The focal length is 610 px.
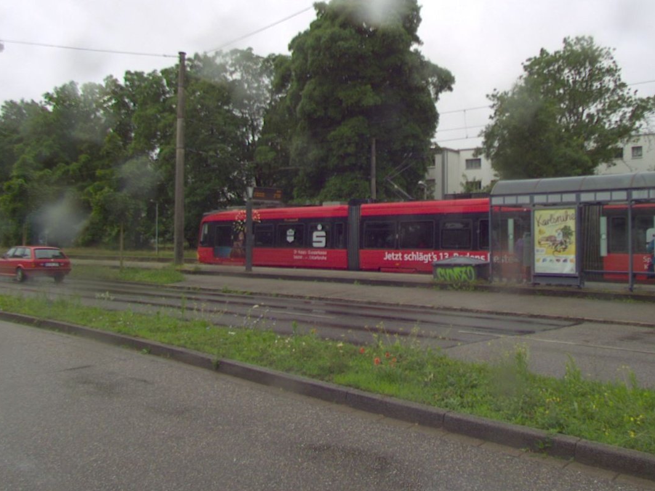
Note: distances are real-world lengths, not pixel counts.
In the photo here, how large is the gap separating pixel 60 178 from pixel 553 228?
196 ft

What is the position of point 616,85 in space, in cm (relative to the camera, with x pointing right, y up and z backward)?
(2612, 1403, -5398)

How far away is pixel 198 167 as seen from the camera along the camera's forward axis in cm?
5668

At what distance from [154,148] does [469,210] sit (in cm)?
3878

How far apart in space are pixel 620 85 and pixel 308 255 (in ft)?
126

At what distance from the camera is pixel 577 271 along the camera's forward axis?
52.8 feet

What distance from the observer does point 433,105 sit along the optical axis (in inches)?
1646

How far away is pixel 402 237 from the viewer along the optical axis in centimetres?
2694

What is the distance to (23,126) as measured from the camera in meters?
68.2

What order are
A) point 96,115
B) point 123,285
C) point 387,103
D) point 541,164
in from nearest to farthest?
point 123,285 → point 387,103 → point 541,164 → point 96,115

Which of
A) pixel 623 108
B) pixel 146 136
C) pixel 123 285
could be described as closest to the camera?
pixel 123 285

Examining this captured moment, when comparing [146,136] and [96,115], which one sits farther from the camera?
[96,115]

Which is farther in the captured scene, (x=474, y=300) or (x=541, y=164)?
(x=541, y=164)

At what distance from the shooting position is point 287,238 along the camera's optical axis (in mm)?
31742

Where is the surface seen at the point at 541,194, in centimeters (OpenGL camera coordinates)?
(593, 136, -1671)

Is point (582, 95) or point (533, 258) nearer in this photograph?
point (533, 258)

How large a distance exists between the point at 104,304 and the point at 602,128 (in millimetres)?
53805

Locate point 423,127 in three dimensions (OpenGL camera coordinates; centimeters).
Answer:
(771, 923, -4860)

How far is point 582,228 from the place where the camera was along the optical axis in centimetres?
1626

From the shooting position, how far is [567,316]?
13014mm

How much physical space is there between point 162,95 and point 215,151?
14.4m

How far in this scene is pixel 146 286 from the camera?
2330cm

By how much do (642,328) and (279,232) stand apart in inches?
892
